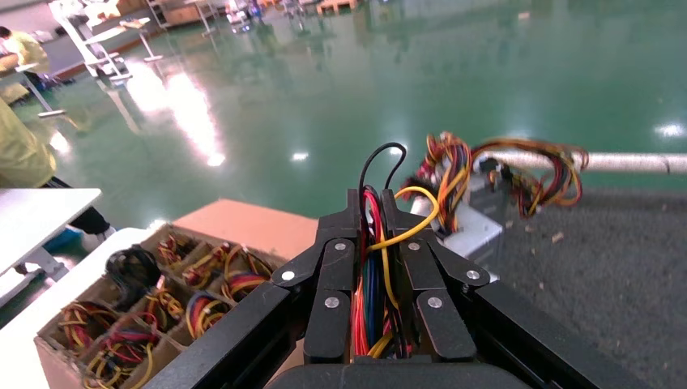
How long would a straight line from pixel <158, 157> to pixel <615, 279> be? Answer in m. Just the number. 3.43
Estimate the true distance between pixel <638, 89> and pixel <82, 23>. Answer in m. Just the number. 7.70
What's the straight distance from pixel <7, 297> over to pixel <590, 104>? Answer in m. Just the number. 3.84
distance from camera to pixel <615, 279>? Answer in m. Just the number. 0.46
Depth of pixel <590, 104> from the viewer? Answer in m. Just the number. 2.38
